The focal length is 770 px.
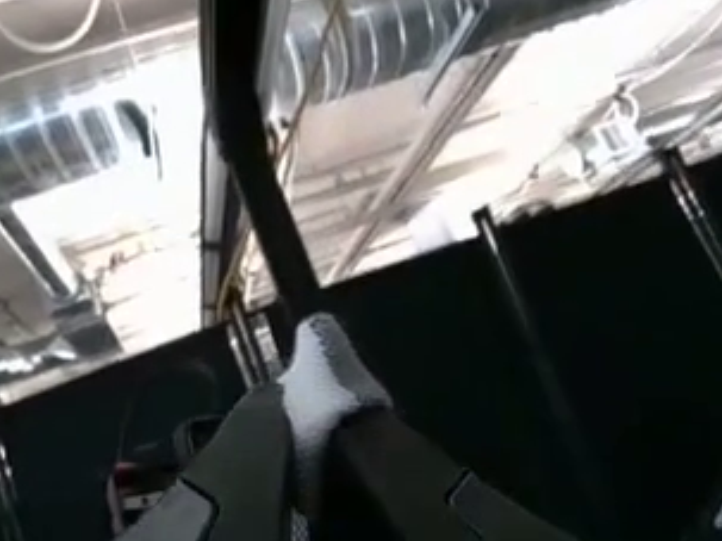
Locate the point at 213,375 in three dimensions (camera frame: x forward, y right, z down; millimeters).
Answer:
(1426, -280, 197)

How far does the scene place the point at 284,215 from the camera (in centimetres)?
73.3

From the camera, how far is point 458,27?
2496 millimetres

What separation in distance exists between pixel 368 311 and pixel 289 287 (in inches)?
31.67

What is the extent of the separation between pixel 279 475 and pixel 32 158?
8.300 ft

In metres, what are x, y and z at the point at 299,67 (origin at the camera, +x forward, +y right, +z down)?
(2.364, -0.196, -0.620)

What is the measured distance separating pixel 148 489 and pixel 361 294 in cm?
101.5

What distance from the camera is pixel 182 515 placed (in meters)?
0.063

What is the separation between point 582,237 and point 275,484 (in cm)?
161.4

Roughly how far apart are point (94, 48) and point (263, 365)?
1.375 m

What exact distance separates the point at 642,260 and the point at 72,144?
1.698 meters

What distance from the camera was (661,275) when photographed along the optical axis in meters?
1.623

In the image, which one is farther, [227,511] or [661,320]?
[661,320]

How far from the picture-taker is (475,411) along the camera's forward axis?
1.495 m

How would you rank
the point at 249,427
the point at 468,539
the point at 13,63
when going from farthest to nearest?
the point at 13,63
the point at 249,427
the point at 468,539

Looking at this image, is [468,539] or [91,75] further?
[91,75]

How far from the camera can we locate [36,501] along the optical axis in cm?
134.0

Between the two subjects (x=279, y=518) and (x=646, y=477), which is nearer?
(x=279, y=518)

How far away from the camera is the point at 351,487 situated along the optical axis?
0.079m

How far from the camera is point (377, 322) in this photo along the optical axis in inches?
59.37

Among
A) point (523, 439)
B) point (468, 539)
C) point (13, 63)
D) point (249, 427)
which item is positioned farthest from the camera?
point (13, 63)

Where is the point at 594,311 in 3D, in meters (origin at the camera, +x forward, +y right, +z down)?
(1.583, 0.443, 0.079)

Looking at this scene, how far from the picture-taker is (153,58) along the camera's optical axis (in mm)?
2279
